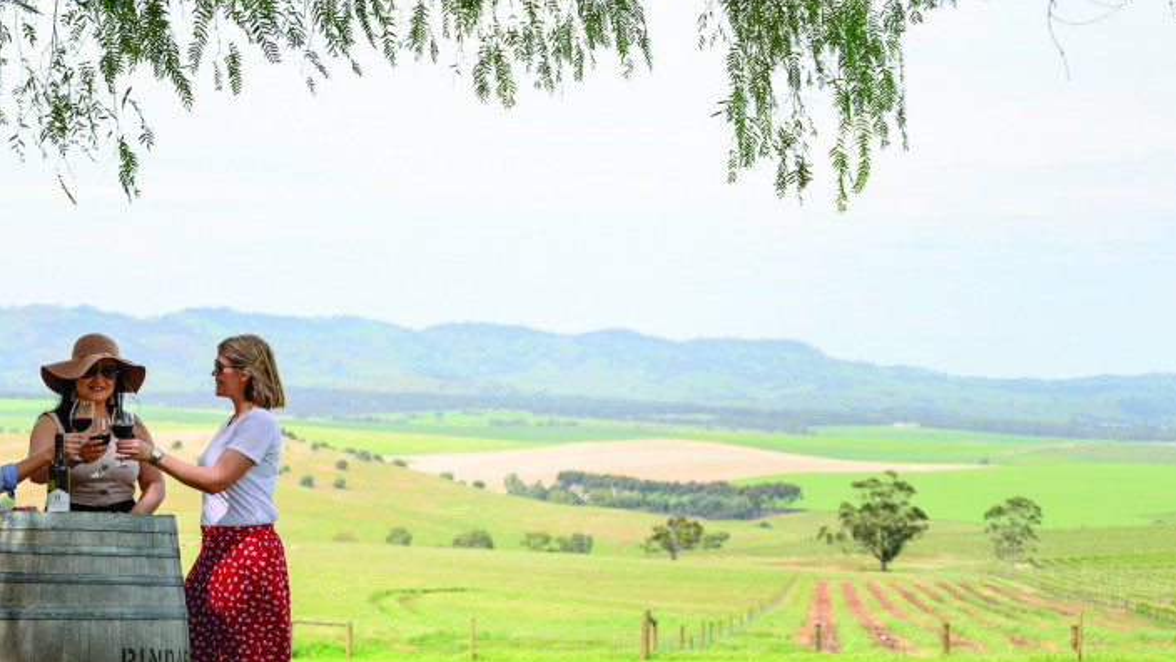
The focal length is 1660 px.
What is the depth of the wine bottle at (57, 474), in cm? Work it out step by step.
Endpoints: (55, 431), (57, 512)
Actual size ≈ 29.8 cm
Apparent size = √((57 − 55)² + (512 − 431)²) = 81 px
Depth = focal length × actual size ÷ apparent size = 1660 × 29.8 ÷ 81 = 610.7 cm
